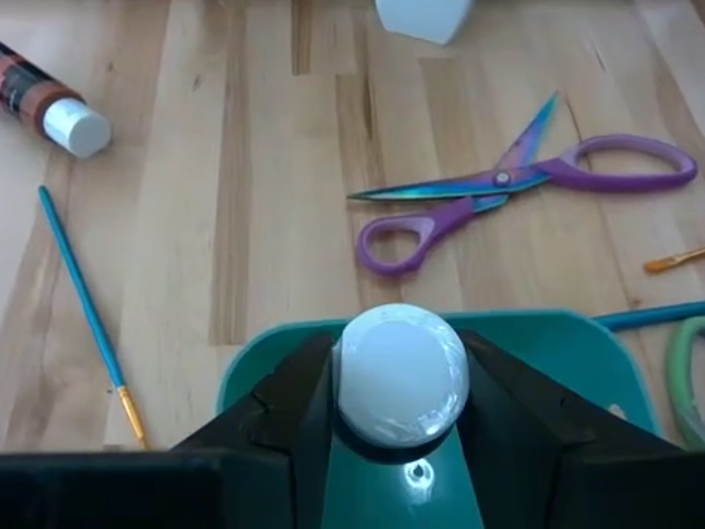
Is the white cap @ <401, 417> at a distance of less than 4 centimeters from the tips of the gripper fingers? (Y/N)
Y
